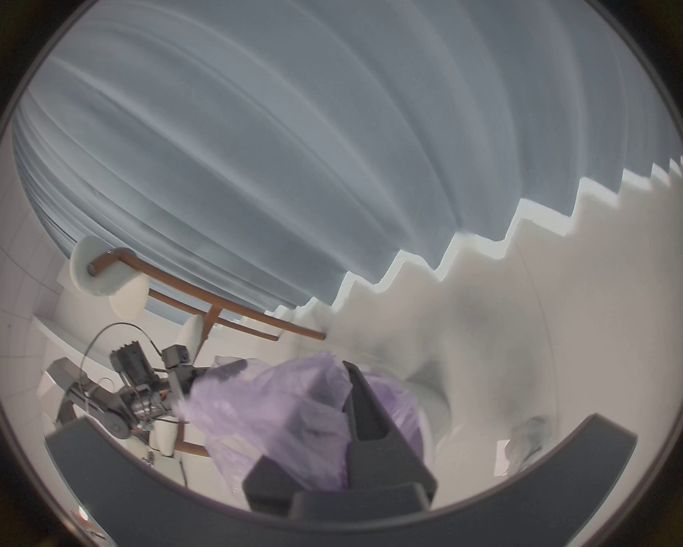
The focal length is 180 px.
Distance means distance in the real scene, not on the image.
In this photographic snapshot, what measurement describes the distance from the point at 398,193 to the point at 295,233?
1.069 feet

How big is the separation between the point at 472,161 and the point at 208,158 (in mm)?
445

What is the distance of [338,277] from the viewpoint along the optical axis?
65.2cm

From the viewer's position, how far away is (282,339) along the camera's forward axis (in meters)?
0.800

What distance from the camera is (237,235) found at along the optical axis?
0.425 metres

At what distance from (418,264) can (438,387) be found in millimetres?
331

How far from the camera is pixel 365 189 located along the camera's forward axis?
0.336 meters

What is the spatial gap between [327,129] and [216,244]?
0.476 metres

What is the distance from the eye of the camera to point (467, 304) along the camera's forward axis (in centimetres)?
37.0

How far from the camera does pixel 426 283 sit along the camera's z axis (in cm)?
47.1

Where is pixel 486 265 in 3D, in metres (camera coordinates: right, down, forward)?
(0.346, -0.023, 0.367)

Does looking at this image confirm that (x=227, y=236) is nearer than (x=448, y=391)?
No

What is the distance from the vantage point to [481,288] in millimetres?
358

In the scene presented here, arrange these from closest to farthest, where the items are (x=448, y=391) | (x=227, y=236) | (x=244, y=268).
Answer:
(x=448, y=391) < (x=227, y=236) < (x=244, y=268)

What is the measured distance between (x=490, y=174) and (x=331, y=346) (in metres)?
0.632

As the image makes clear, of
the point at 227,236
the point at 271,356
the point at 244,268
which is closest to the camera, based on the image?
the point at 227,236

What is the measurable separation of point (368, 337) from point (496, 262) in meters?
0.398

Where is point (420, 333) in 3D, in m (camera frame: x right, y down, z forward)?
(0.198, 0.146, 0.425)

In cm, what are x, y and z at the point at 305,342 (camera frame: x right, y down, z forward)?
(-13.9, 26.7, 70.1)

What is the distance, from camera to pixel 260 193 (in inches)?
12.28

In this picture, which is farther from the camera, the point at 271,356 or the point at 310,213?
the point at 271,356

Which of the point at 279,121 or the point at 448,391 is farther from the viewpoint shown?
the point at 448,391

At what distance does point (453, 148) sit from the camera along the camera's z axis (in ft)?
0.753
